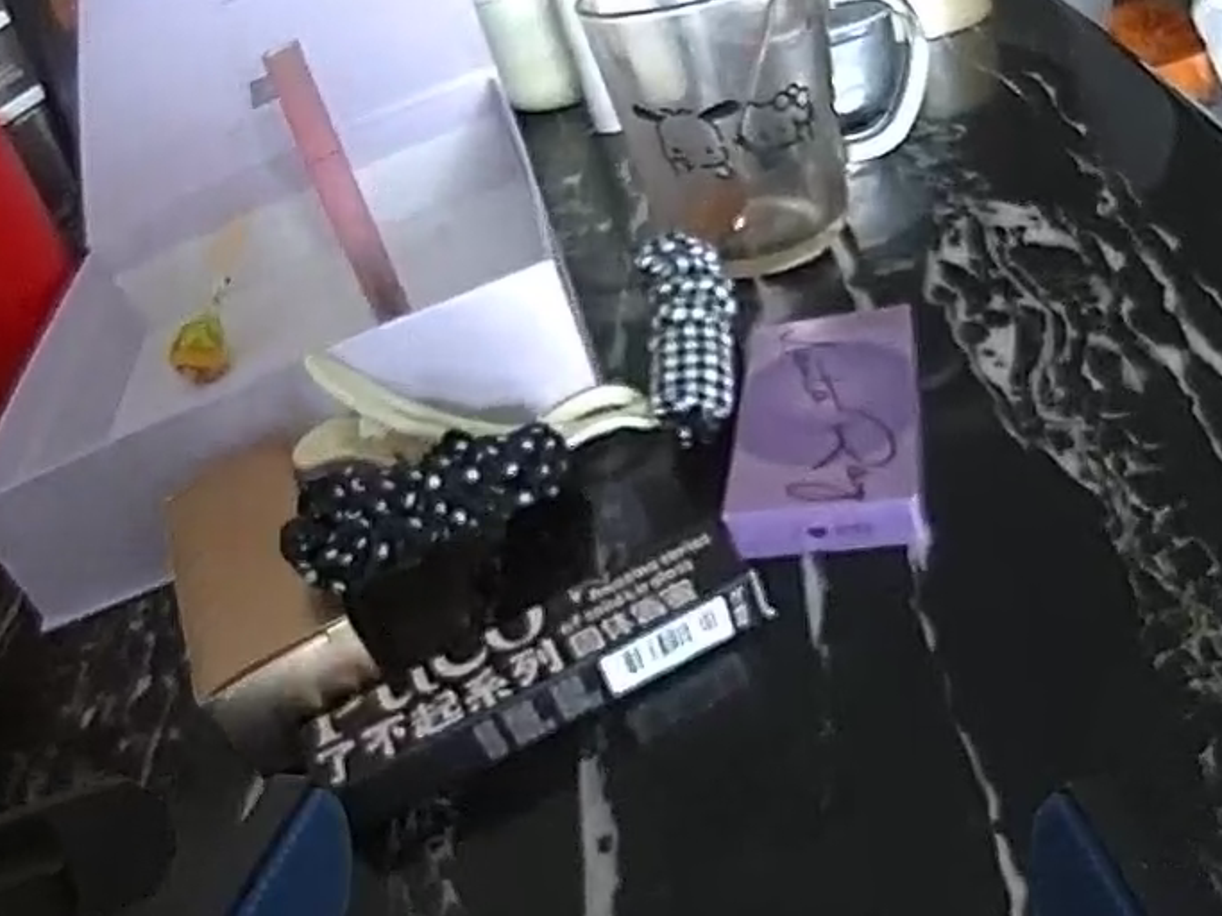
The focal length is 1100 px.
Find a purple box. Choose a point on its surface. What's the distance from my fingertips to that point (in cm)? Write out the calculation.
Where the fingertips would meet: pixel (699, 795), depth ~ 12.9 cm
Purple box: pixel (827, 428), depth ~ 29.7 cm
Ahead = object depth - fingertip depth = 29.7 - 12.9 = 16.8 cm
Right of the fingertips ~ 3.6 cm
Down from the fingertips ~ -5.4 cm
Straight-line distance = sqrt(ahead**2 + right**2 + down**2) = sqrt(16.8**2 + 3.6**2 + (-5.4)**2) = 18.0 cm
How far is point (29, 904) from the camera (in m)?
0.119
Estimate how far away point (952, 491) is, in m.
0.290
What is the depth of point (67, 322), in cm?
43.2
